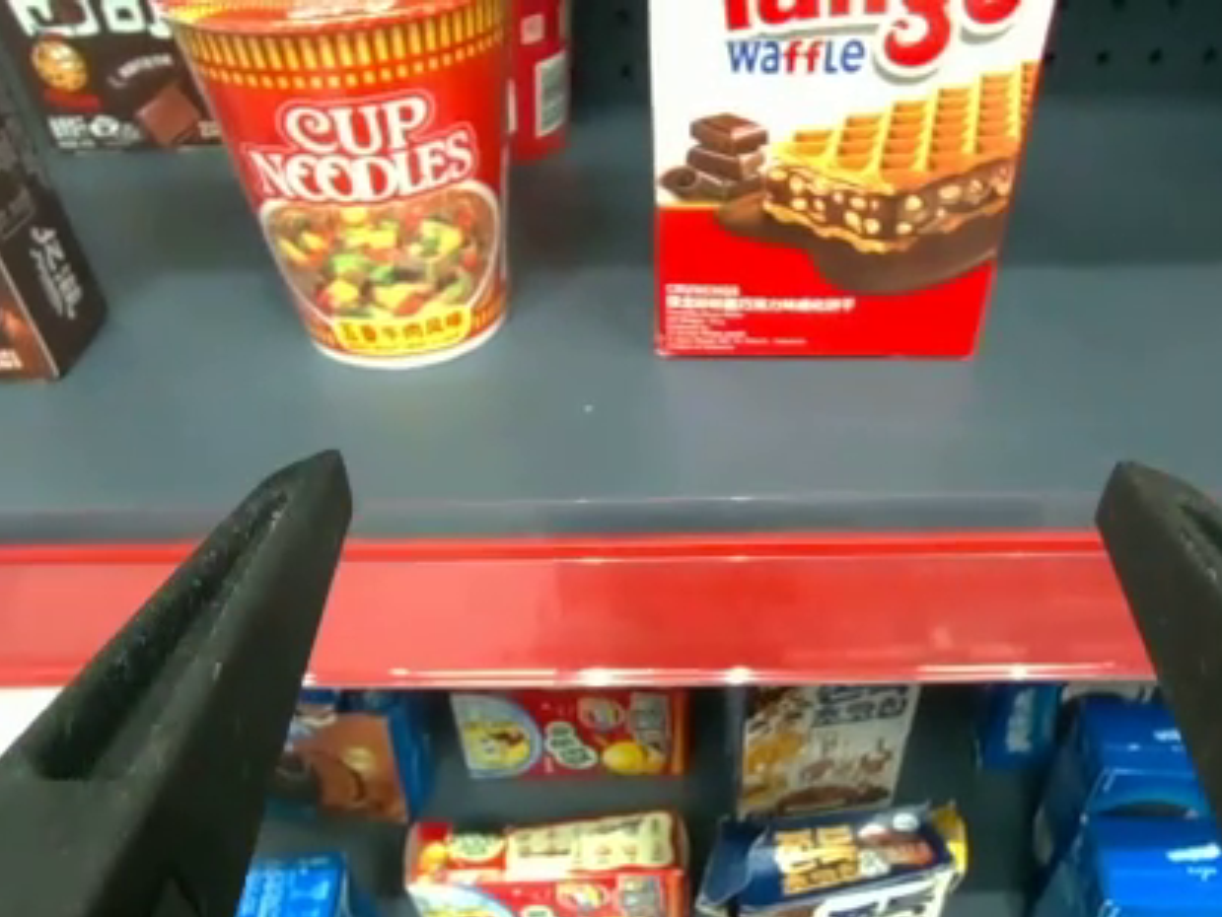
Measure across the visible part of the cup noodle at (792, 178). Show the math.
Actual size ≈ 9.3 cm
Edges: (658, 178), (1013, 178)
Size in the image = 1013 - 658 = 355 px
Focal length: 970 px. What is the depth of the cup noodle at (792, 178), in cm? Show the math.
Distance from the camera = focal length · actual size / size in the image = 970 · 9.3 / 355 = 25.4 cm
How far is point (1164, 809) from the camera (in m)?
0.500
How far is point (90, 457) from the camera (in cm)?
26.3
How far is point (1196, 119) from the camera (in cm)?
41.3
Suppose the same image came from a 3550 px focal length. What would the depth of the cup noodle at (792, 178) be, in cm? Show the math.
Distance from the camera = focal length · actual size / size in the image = 3550 · 9.3 / 355 = 93.0 cm
